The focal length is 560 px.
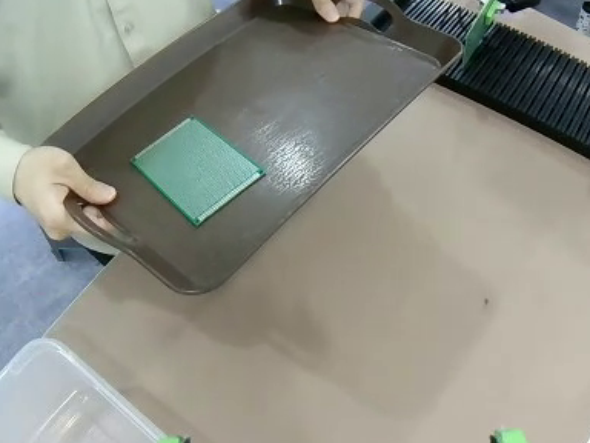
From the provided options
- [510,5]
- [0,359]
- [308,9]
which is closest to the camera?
[308,9]

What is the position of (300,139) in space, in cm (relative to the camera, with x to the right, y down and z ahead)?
(0.5, -8.0, 53.4)

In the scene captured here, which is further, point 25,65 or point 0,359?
point 0,359

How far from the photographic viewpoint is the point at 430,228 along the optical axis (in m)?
0.671

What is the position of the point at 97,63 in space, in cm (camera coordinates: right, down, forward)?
(-23.2, -18.7, 60.9)

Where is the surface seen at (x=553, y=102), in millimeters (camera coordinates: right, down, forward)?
(378, -184, 748)

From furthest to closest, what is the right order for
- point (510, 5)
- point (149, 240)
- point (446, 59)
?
point (510, 5) → point (446, 59) → point (149, 240)

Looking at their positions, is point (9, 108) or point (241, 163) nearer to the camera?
point (241, 163)

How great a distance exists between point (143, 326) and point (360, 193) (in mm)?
316

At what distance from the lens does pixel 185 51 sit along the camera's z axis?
2.037 feet

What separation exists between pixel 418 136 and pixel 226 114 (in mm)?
303

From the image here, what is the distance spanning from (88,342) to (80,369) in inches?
4.85

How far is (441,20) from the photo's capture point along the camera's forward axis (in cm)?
85.9

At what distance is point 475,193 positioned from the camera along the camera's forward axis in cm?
69.5

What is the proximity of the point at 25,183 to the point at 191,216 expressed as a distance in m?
0.164

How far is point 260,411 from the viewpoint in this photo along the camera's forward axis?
56.7cm

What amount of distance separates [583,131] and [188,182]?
555 millimetres

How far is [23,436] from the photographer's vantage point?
55.2 centimetres

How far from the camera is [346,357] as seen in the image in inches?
23.33

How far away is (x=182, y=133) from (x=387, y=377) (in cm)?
33.8

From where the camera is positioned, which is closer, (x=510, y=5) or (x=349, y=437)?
(x=349, y=437)

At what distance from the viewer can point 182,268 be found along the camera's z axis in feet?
1.532

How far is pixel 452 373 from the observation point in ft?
1.881
